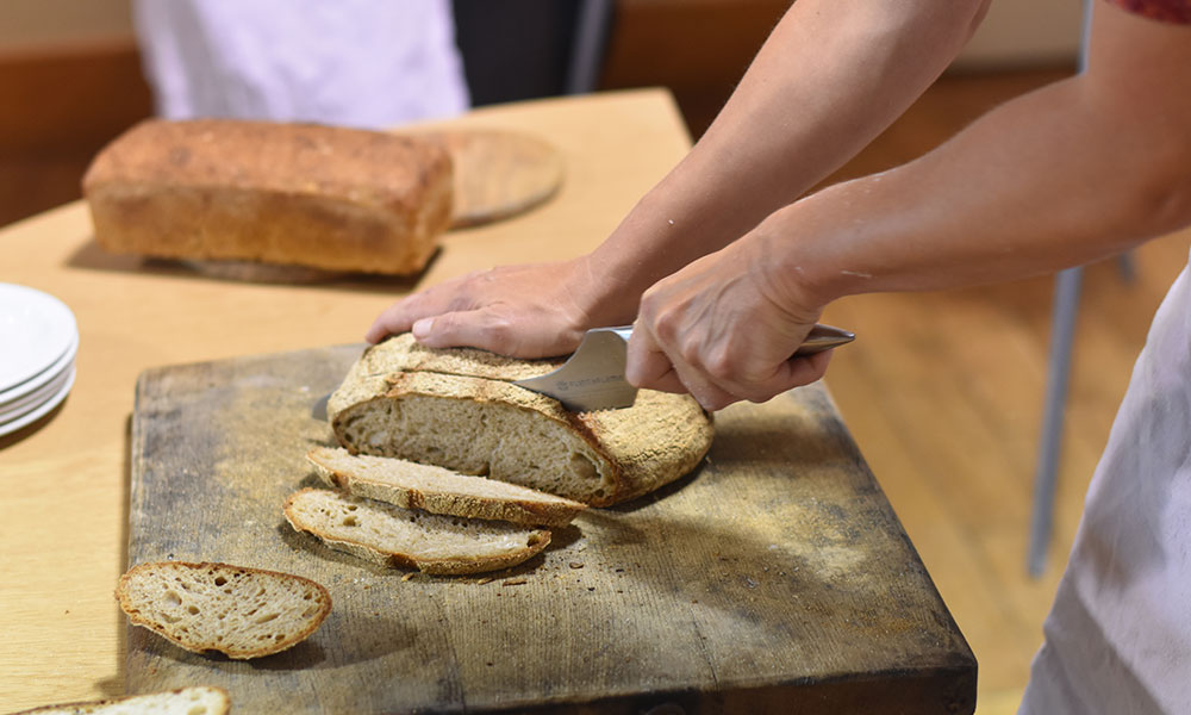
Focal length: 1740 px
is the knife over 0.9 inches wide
Yes.
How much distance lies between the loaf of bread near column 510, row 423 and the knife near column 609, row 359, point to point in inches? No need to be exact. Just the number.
3
